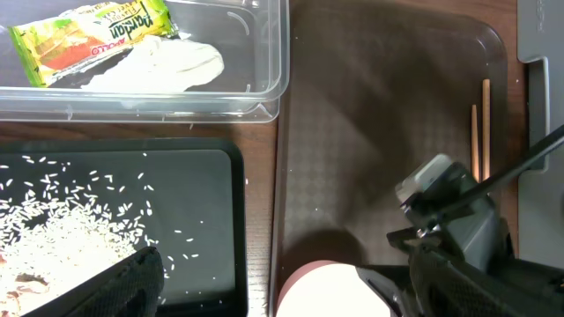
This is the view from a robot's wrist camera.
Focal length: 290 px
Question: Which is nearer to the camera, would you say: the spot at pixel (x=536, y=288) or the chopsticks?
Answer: The spot at pixel (x=536, y=288)

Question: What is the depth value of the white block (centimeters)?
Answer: No white block visible

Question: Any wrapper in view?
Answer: Yes

